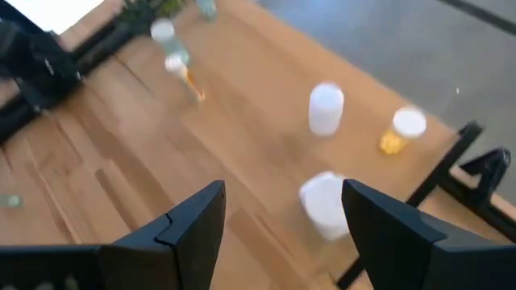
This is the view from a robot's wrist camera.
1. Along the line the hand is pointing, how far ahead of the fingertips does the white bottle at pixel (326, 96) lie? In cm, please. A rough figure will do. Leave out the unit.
15
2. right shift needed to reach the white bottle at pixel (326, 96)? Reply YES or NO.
YES
